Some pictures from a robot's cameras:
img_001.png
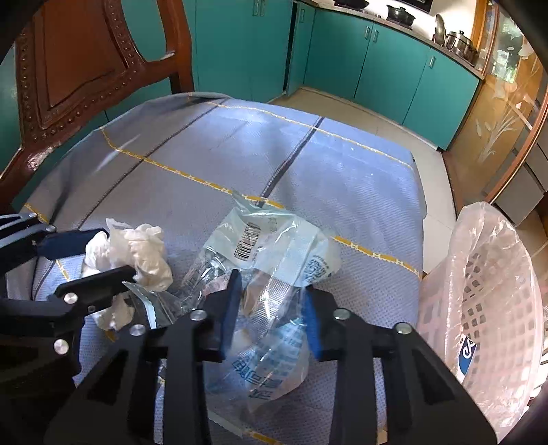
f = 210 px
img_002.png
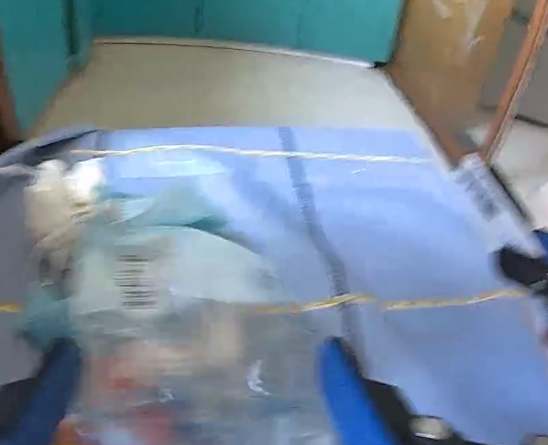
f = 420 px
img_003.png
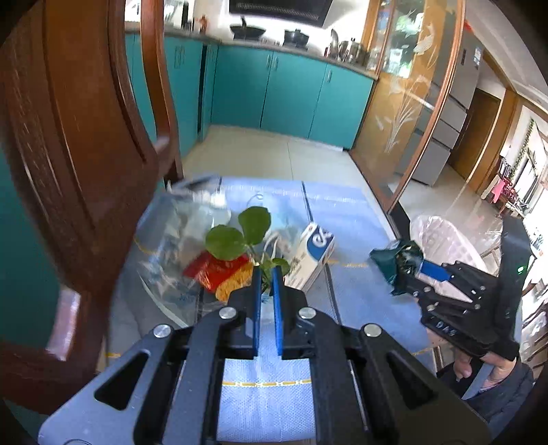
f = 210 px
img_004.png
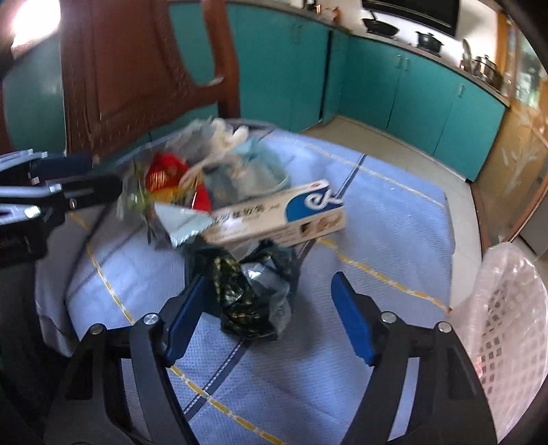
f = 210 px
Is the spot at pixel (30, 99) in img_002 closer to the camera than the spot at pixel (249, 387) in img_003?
nope
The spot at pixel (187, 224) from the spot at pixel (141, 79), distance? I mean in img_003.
25.5 inches
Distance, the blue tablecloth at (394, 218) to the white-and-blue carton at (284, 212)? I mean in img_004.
5.2 inches
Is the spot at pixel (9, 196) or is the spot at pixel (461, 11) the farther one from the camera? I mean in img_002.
the spot at pixel (461, 11)
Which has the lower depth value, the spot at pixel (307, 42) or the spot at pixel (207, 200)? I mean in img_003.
the spot at pixel (207, 200)
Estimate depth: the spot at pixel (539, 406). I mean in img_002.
8.2 inches
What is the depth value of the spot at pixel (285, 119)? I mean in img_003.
62.7 inches
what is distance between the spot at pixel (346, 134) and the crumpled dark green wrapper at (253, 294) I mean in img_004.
58.8 inches
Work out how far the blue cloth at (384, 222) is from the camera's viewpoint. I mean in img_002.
12.1 inches
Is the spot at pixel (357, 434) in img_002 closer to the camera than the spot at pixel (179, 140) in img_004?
yep
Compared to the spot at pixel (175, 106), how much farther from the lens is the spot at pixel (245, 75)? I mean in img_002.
9.5 inches
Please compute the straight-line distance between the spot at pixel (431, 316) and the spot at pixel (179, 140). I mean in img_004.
11.8 inches
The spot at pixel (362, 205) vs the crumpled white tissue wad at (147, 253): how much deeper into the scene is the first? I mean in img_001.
3.1 inches
